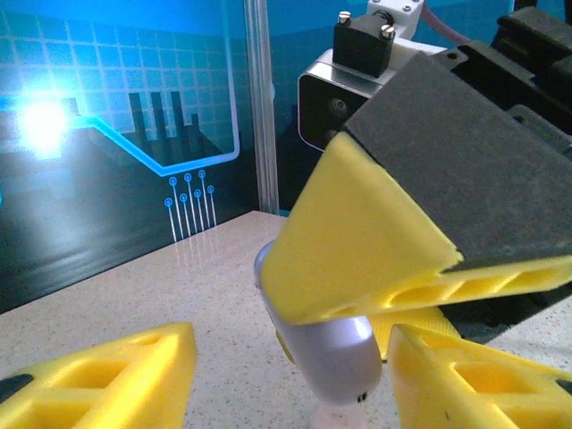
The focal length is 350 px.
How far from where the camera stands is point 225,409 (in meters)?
0.32

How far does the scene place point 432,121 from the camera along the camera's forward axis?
70 millimetres

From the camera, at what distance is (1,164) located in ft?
1.56

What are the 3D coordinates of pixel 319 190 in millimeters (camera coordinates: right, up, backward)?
(7, 5, -72)

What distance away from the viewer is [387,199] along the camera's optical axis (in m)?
0.06

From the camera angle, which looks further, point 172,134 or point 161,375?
point 172,134

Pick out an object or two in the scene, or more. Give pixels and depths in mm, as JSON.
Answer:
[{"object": "case", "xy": [332, 357], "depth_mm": 78}]

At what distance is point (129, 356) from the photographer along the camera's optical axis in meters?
0.07

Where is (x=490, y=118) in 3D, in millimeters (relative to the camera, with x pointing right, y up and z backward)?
(41, 19, -69)

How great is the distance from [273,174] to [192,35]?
0.36 m

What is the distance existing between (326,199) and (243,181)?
799 millimetres

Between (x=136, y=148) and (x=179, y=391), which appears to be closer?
(x=179, y=391)

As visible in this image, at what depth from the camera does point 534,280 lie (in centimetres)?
7.2

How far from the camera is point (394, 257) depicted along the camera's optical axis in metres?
0.06

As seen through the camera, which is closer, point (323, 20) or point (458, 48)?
point (458, 48)

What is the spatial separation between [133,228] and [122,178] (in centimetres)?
9.5

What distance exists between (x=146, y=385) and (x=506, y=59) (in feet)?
0.37

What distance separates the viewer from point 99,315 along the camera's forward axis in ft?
1.57
